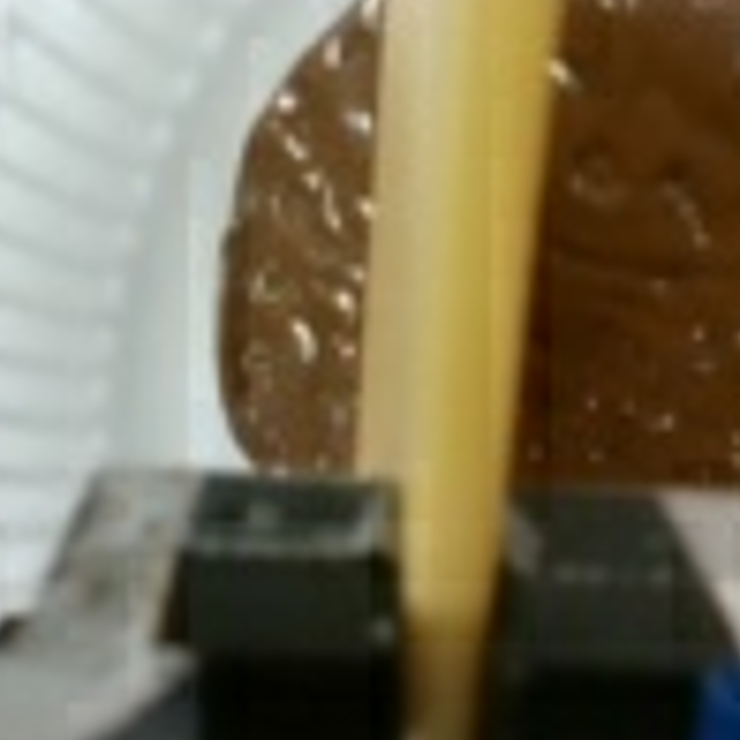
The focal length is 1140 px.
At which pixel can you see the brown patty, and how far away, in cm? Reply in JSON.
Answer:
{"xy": [645, 260], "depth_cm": 10.2}

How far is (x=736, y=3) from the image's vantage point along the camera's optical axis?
9.8cm

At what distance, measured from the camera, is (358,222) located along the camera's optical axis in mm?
124

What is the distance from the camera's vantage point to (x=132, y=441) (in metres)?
0.16

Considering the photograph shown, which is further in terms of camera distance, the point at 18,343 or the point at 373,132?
the point at 18,343

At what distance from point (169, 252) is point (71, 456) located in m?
0.03

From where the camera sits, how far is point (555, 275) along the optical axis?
0.11m

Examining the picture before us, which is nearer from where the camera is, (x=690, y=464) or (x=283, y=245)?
(x=690, y=464)

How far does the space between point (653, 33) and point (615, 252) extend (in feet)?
0.06

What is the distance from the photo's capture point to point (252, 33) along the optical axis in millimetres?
139

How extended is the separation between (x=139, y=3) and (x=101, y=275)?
0.04 meters

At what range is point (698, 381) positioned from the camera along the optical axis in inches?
3.97

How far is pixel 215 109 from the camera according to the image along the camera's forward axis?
145 millimetres

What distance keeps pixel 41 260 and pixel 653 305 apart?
89 mm

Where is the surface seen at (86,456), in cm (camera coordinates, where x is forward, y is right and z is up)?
(16.3, -4.0, -1.2)

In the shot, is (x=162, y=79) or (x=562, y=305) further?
(x=162, y=79)

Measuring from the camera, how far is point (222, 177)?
148 mm

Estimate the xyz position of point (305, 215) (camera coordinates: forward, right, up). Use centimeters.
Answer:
(12.7, -0.7, 1.7)

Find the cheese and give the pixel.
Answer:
(456, 298)
